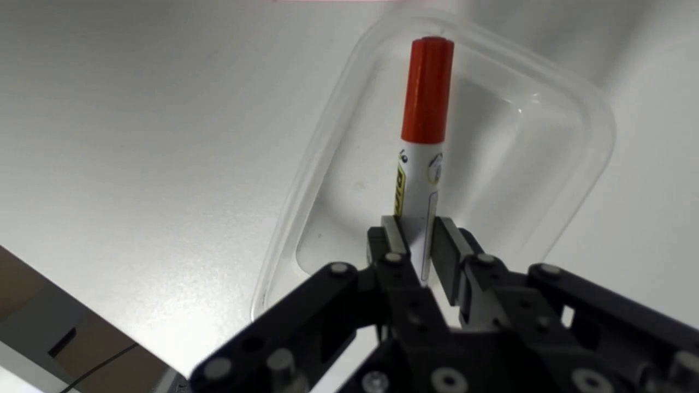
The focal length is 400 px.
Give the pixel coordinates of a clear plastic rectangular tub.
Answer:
(289,218)

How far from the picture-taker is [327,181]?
0.720 feet

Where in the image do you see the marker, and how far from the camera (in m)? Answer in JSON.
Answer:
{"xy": [427, 93], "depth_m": 0.142}

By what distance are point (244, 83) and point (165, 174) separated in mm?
69

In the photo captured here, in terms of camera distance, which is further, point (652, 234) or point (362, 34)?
point (652, 234)

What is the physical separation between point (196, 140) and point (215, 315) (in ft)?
0.374

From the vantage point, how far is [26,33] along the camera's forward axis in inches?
7.62

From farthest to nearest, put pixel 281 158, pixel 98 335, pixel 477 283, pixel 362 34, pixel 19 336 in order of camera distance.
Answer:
pixel 98 335
pixel 19 336
pixel 281 158
pixel 362 34
pixel 477 283

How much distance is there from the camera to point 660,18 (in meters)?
0.186

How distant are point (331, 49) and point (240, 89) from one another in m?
0.050

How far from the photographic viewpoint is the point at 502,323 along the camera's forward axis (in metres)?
0.101

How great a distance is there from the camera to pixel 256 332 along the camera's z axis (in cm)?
9.5

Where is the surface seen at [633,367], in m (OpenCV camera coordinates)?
(0.073, 0.044, 0.104)

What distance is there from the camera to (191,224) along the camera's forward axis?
0.231 metres

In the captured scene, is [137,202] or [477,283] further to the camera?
[137,202]

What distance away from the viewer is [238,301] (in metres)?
0.251

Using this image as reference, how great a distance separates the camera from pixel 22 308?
0.577 meters

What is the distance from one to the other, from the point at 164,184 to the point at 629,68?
24.6cm

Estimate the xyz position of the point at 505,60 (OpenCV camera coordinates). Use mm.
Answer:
(75, -67, 194)
